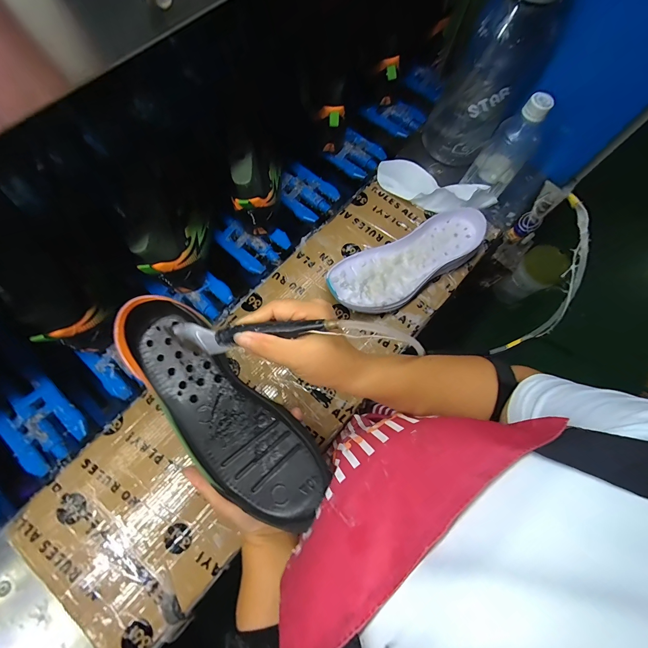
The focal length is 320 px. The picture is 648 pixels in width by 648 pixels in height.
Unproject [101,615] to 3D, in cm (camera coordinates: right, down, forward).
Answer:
(-25.5, 33.3, 36.1)

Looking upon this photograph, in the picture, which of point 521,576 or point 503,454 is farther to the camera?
point 503,454

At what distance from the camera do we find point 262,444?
333 millimetres

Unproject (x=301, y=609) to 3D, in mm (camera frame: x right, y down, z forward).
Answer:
(-15, 187, 206)

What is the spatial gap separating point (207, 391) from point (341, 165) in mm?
517

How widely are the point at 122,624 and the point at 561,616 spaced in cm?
44.8

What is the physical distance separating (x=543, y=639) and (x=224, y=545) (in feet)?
1.173

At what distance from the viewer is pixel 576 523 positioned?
163 mm

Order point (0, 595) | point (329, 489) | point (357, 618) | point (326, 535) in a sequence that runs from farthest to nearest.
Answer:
point (0, 595) → point (329, 489) → point (326, 535) → point (357, 618)

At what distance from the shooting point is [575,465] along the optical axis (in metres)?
0.186

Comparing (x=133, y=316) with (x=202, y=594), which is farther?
(x=202, y=594)

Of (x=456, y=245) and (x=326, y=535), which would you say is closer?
(x=326, y=535)

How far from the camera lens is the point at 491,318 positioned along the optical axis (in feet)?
2.347

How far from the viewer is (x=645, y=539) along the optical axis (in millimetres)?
149

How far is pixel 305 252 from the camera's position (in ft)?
1.693

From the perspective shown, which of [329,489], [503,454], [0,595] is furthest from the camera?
[0,595]

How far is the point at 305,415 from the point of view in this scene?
1.434 ft

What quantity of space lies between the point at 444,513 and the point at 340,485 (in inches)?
3.60

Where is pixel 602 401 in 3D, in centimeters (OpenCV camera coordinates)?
(20.9, 5.8, 23.6)

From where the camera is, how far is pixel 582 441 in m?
0.203

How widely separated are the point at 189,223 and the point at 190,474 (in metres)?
0.352

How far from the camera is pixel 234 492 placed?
322 mm

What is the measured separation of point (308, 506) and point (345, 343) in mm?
177
